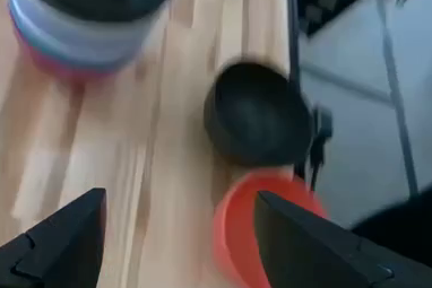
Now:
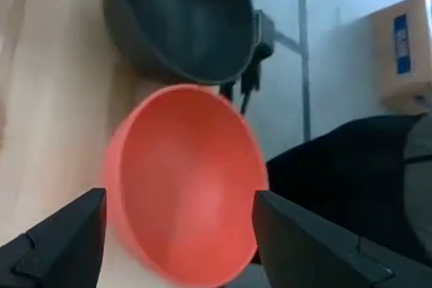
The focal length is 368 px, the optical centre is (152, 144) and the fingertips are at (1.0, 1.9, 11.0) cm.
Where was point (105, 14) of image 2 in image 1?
[206, 128]
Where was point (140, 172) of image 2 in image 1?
[237, 235]
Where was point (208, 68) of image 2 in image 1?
[280, 154]
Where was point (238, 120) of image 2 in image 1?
[304, 191]
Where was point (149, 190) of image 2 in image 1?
[244, 247]
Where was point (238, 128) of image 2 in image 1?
[305, 196]
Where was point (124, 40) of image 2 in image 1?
[219, 142]
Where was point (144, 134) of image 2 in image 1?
[237, 210]
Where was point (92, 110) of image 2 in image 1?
[201, 195]
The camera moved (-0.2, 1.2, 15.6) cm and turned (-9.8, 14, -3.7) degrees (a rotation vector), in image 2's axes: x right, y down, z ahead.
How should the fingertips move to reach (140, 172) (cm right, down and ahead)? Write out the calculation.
In image 1: (237, 235)
Lens distortion: small
Corrected for the turn = (237, 235) rotated by (9.8, -14, 3.7) degrees = (141, 171)
Parallax in x = 141 − 140 = 1 px, too small to triangulate
Estimated depth ≈ 30.9 cm
Right of the camera = (x − centre x) × depth ÷ focal length = (140 − 152) × 30.9 ÷ 368 = -1.0 cm
Down from the camera = (y − centre y) × depth ÷ focal length = (172 − 144) × 30.9 ÷ 368 = 2.4 cm
Offset = (right, down, depth) − fingertips = (-1.0, 2.4, 30.9) − (1.0, 1.9, 11.0) = (-2.0, 0.5, 19.9) cm
Between the fingers? no
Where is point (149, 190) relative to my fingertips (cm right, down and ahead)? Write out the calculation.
In image 1: (244, 247)
Lens distortion: small
Corrected for the turn = (244, 247) rotated by (9.8, -14, 3.7) degrees = (146, 182)
Parallax in y = 182 − 190 = -8 px, too small to triangulate
Estimated depth ≈ 31.3 cm
Right of the camera = (x − centre x) × depth ÷ focal length = (149 − 152) × 31.3 ÷ 368 = -0.3 cm
Down from the camera = (y − centre y) × depth ÷ focal length = (190 − 144) × 31.3 ÷ 368 = 3.9 cm
Offset = (right, down, depth) − fingertips = (-0.3, 3.9, 31.3) − (1.0, 1.9, 11.0) = (-1.3, 2.0, 20.3) cm
Between the fingers? no
